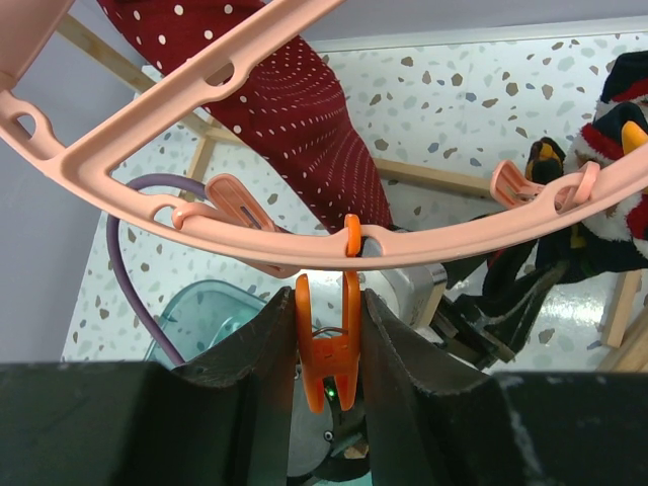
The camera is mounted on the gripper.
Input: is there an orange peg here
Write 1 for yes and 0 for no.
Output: 1
